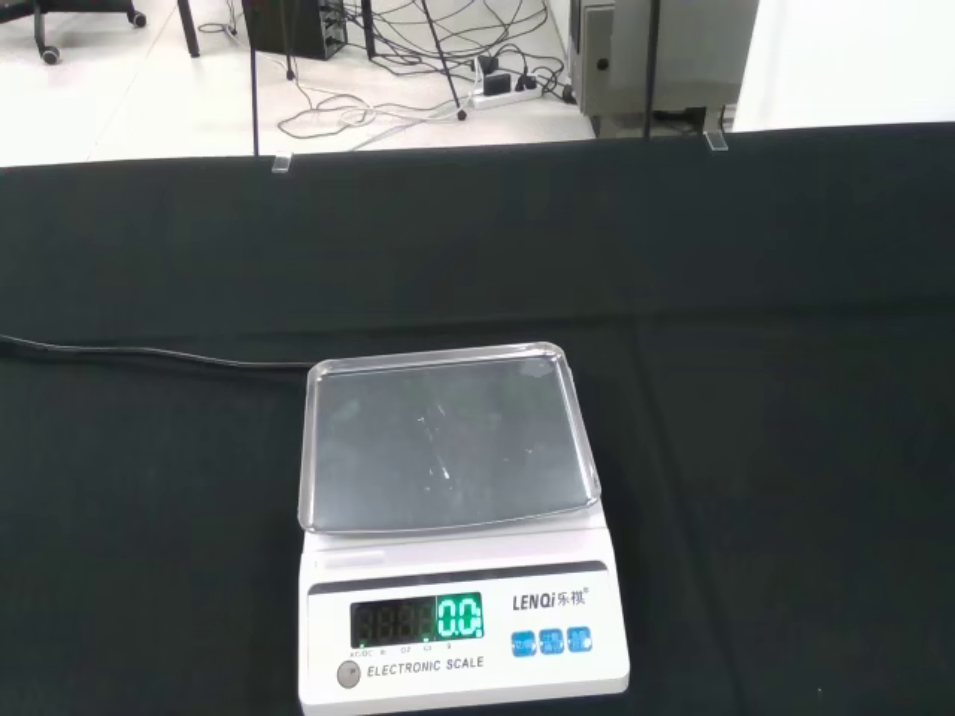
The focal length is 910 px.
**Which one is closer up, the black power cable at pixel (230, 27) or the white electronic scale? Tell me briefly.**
The white electronic scale, by the look of it.

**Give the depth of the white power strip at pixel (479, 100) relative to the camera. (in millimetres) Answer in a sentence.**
It's 2923 millimeters away.

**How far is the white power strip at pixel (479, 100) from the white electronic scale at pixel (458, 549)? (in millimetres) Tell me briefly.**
Approximately 2552 millimeters.

